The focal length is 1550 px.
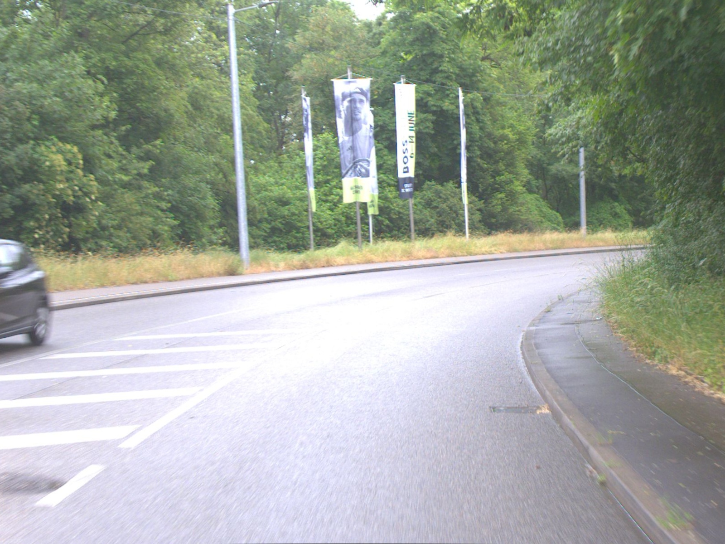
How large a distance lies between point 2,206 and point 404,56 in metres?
39.6

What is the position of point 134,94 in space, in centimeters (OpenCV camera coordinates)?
(-778, -601, 5282)

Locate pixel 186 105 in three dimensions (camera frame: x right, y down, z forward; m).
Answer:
(-6.25, -5.87, 54.98)

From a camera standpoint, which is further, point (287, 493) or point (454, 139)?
point (454, 139)

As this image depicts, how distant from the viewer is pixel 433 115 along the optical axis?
7721 centimetres

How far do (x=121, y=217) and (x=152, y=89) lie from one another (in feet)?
21.8

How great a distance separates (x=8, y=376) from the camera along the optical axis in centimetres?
1628

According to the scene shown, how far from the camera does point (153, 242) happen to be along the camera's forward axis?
4979 cm

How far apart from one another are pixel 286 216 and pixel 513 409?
5469cm

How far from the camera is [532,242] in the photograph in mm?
76961

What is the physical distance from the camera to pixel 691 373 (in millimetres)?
15161

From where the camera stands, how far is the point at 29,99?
43.2 m

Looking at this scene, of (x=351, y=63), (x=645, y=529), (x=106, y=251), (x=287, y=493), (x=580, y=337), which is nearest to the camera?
(x=645, y=529)

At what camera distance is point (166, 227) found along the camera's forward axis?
52.7 meters

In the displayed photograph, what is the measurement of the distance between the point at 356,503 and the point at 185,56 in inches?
1858

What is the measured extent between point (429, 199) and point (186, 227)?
22.8 meters

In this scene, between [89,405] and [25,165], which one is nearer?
[89,405]

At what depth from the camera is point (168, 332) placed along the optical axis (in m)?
23.0

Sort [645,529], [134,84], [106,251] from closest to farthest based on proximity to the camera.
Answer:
[645,529], [106,251], [134,84]

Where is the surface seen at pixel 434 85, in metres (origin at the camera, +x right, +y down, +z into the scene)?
(3.60, -9.19, 77.22)

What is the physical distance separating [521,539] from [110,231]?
39.9 m

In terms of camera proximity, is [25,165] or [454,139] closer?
[25,165]

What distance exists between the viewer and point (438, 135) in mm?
77868
